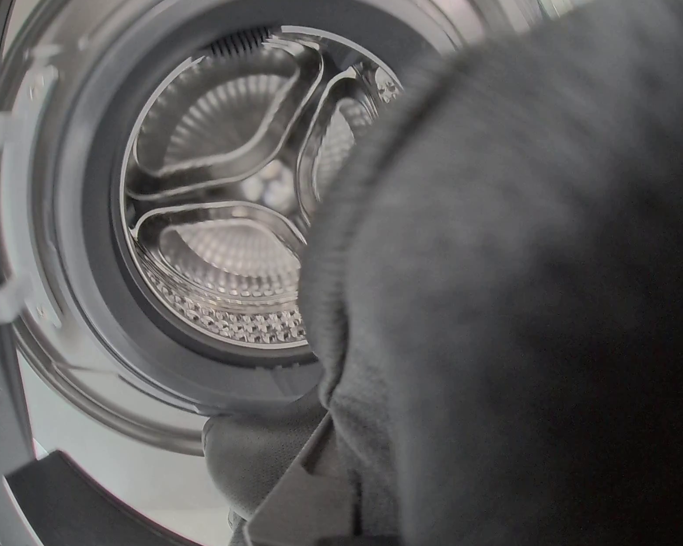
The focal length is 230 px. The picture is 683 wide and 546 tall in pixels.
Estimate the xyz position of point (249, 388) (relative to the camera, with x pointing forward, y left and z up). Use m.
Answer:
(0.179, 0.081, -0.100)

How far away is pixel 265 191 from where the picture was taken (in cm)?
35.6

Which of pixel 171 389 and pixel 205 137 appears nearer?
pixel 171 389

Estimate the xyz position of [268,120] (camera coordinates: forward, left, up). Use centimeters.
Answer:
(30.4, 11.6, 23.2)

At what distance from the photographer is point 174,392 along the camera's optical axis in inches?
5.05

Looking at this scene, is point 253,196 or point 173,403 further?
point 253,196

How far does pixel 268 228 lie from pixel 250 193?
72mm

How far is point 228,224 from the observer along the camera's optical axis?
36.7 centimetres

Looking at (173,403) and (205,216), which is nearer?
(173,403)

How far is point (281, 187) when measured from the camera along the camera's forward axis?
1.189ft

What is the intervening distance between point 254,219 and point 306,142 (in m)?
0.154

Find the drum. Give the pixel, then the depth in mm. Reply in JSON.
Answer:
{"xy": [226, 197], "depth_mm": 340}

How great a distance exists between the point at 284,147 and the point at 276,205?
9.7 cm

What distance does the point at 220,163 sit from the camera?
30.8 cm

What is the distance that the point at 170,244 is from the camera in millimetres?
337

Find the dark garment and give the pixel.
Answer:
(556, 303)

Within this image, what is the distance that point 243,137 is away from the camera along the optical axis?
0.303 m

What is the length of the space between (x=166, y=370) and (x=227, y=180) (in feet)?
0.966

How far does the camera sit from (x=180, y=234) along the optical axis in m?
0.342
